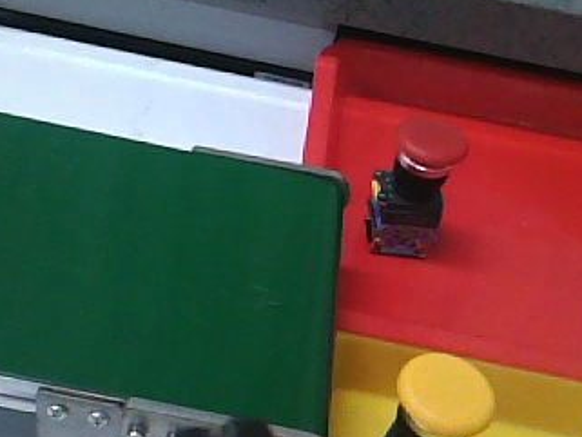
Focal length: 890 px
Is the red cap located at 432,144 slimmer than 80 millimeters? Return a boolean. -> true
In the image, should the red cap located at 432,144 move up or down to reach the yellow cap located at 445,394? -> down
